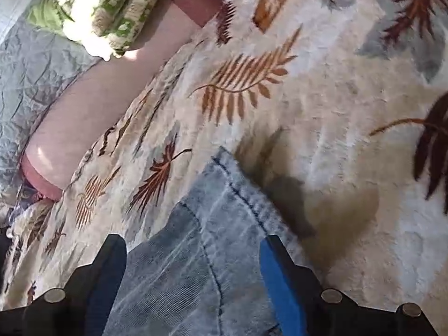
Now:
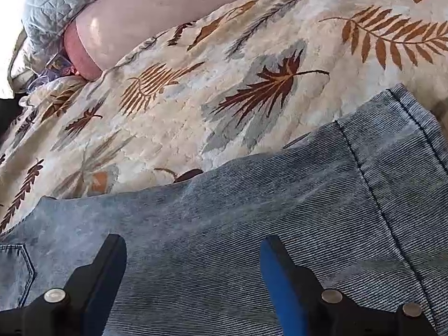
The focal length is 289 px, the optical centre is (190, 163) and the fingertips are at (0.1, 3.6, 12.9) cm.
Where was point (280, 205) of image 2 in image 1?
[153, 278]
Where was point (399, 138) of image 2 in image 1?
[221, 197]
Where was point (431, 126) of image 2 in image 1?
[237, 178]
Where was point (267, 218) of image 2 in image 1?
[144, 290]
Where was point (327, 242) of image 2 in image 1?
[176, 298]
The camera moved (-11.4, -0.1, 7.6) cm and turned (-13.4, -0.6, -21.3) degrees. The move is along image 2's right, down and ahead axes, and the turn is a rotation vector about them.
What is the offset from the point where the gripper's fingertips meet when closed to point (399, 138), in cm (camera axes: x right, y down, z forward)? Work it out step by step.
Match in image 1: (221, 197)
Lens distortion: too large to triangulate
Estimated depth ≈ 15.2 cm
Right of the camera ≈ 13.8 cm
Down from the camera ≈ -1.6 cm
Offset = (right, down, depth) - fingertips = (13.8, -1.6, 15.2) - (0.1, 3.6, 12.9) = (13.7, -5.2, 2.3) cm
Would closing now pinch that exact spot? no
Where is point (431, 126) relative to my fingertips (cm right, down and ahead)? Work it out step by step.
Match in image 1: (237, 178)
Lens distortion: too large to triangulate
Estimated depth ≈ 13.4 cm
Right of the camera ≈ 15.3 cm
Down from the camera ≈ -2.4 cm
Offset = (right, down, depth) - fingertips = (15.3, -2.4, 13.4) - (0.1, 3.6, 12.9) = (15.2, -6.0, 0.5) cm
Would closing now pinch that exact spot? no
